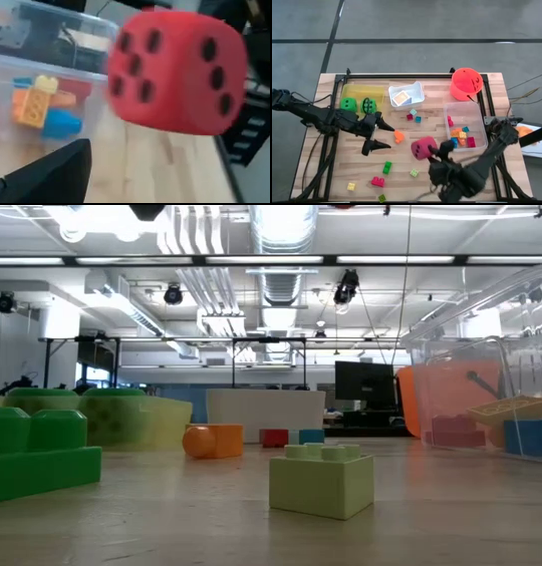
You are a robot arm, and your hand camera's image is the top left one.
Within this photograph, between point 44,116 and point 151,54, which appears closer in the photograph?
point 151,54

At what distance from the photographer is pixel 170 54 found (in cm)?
18.9

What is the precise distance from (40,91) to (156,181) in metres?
0.22

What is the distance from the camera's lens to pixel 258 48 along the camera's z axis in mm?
260

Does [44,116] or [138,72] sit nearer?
[138,72]

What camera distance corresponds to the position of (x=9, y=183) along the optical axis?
0.08 meters

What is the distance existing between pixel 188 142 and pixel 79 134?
0.693 feet

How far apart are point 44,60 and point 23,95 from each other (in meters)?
0.18

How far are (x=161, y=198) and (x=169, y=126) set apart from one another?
0.30 meters

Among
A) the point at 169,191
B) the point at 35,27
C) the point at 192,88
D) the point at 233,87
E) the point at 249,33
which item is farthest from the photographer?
the point at 35,27

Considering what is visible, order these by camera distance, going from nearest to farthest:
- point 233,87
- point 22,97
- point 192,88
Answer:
point 192,88, point 233,87, point 22,97

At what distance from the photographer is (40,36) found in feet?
1.83

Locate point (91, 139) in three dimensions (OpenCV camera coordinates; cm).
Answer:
(-6.9, 6.1, 52.0)

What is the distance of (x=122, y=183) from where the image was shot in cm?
46.8

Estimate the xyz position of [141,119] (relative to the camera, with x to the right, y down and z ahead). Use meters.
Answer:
(0.005, 0.011, 0.199)

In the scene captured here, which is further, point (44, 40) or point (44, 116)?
point (44, 40)

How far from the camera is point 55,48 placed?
22.51 inches

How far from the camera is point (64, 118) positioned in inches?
18.06

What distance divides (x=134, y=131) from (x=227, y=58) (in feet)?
1.23

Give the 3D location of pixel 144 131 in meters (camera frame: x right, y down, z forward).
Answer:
(0.018, 0.055, 0.573)

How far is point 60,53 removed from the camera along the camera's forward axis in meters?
0.58

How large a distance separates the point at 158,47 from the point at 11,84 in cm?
26.1

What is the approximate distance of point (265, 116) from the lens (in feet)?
2.53
